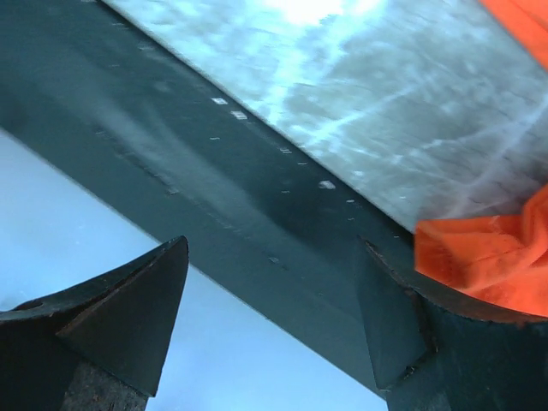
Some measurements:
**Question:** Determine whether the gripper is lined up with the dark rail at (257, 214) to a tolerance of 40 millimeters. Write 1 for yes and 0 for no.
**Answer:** 1

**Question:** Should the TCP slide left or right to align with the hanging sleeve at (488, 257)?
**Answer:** right

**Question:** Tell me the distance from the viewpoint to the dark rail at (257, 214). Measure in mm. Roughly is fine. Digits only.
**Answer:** 183

